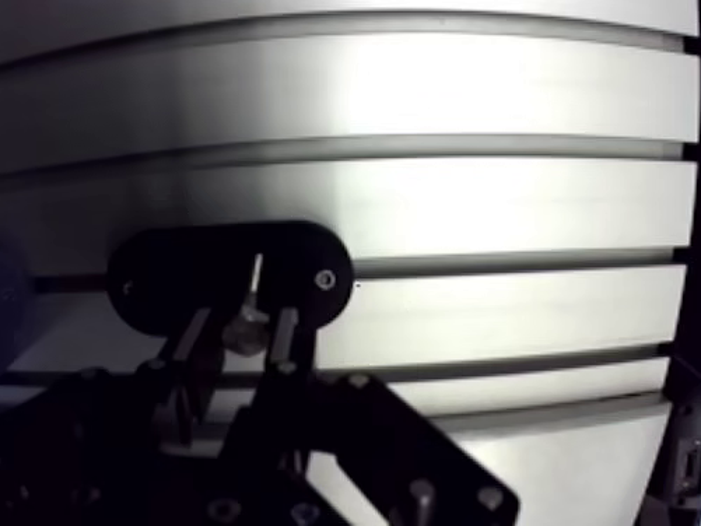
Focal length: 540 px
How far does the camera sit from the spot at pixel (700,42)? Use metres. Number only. 0.199
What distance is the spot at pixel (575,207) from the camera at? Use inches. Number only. 8.5
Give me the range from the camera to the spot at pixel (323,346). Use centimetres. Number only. 23.1
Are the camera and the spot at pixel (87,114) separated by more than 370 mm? no
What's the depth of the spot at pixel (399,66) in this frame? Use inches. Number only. 7.7
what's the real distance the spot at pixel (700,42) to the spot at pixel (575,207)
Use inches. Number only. 4.3
